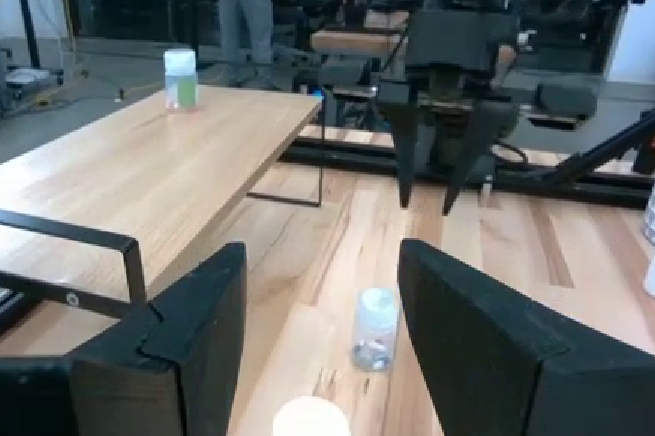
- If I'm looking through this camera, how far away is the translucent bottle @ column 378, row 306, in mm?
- It's 367 mm away.
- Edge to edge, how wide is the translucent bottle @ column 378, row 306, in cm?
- About 3.2 cm, judging by the image.
